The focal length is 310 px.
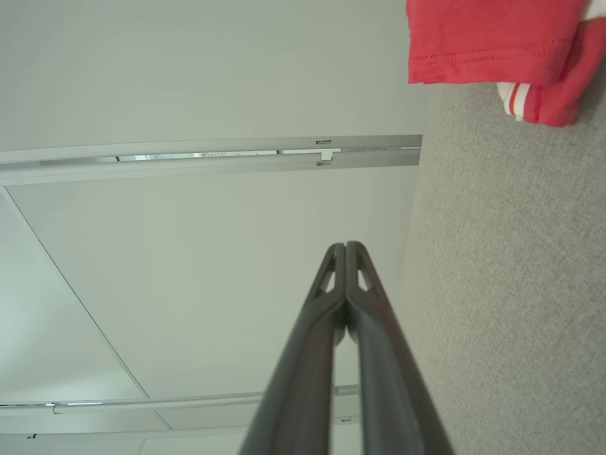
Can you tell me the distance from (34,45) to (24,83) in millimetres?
81

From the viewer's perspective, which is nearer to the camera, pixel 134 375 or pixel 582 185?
pixel 582 185

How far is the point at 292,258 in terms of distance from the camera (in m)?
0.842

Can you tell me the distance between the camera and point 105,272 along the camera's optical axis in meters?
0.885

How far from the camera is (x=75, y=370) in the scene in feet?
3.747

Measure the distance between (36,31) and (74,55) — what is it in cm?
7.0

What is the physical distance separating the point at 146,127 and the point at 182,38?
195 mm

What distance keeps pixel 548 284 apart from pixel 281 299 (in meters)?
0.810

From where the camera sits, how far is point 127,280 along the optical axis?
2.950 ft

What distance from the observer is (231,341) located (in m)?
1.042

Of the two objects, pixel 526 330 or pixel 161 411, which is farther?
pixel 161 411

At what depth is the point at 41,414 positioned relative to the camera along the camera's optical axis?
4.421ft

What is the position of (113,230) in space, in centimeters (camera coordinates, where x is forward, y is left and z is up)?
(80.9, 46.1, -0.9)

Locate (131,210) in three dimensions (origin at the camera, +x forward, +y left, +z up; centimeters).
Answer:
(77.4, 40.0, 4.0)

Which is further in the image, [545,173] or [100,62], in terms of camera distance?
[100,62]

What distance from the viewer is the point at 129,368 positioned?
3.709ft

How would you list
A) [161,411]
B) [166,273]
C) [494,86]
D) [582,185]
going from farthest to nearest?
[161,411]
[166,273]
[494,86]
[582,185]

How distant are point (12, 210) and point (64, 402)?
0.905 metres

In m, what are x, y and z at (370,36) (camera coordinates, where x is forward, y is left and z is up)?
(0.580, -0.127, 0.363)

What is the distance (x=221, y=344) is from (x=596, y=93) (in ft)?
3.605

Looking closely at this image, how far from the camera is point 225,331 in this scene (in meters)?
1.014

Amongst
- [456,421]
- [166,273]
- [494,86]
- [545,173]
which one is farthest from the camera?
[166,273]

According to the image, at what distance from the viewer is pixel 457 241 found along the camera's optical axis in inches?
10.65
